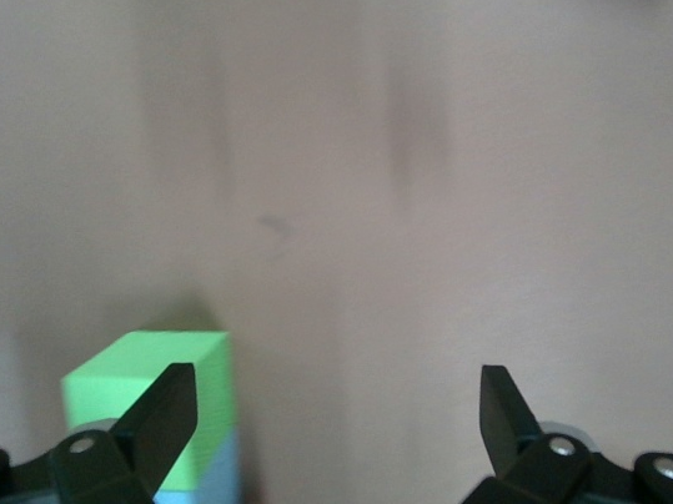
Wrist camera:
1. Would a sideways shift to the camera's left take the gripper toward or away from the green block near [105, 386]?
Toward.
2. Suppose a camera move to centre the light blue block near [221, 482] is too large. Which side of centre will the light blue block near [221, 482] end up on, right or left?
Right.
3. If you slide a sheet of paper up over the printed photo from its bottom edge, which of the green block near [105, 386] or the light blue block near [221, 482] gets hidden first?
The light blue block.
